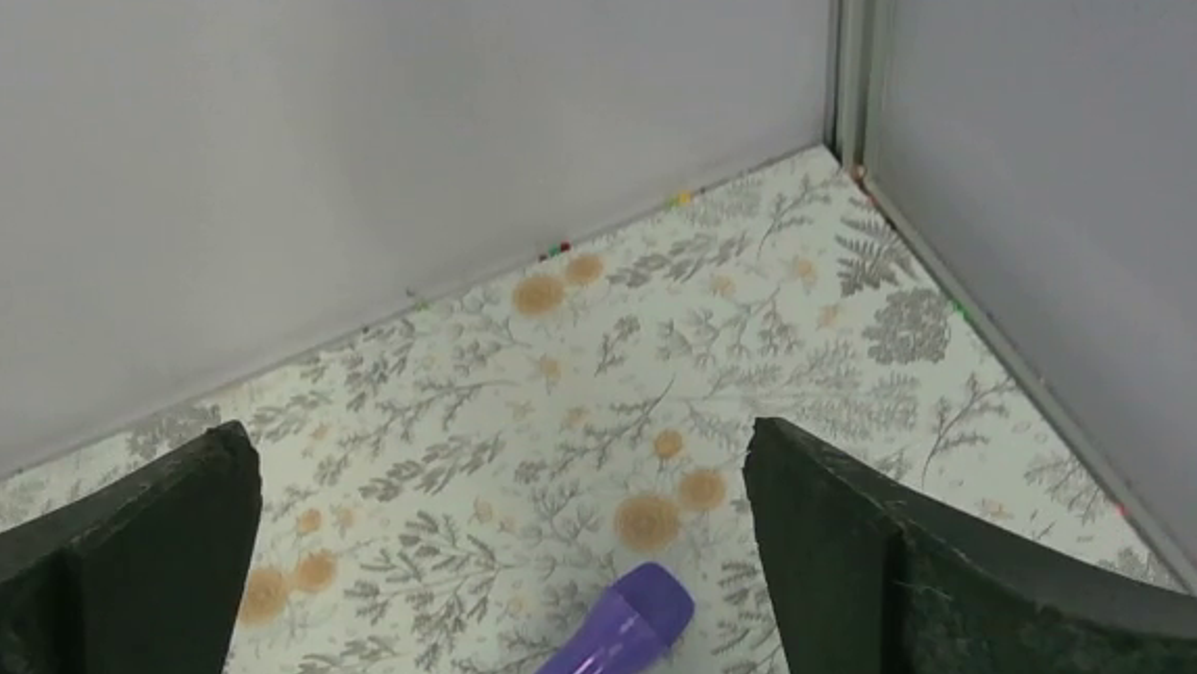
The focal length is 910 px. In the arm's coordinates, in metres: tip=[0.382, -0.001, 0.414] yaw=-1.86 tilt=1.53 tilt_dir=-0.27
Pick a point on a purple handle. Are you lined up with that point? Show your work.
Purple handle: pixel (643, 612)
Going straight down, the gripper lands: below the picture
Gap right in the picture ~ -0.022 m
Gap up in the picture ~ 0.098 m
Picture right, in the arm's axes = (cos(yaw), sin(yaw)) = (cos(-1.86), sin(-1.86)) = (-0.285, -0.958)
Picture up, in the arm's axes = (-sin(yaw), cos(yaw)) = (0.958, -0.285)
Move = gap right * picture right + gap up * picture up = -0.022 * (-0.285, -0.958) + 0.098 * (0.958, -0.285) = (0.100, -0.007) m
Target = tip + move = (0.382, -0.001) + (0.100, -0.007) = (0.482, -0.008) m
Length of the move = sqrt(0.100**2 + (-0.007)**2) = 0.100 m
Lined up (within 0.02 m)? 0.100 >= 0.02, so no
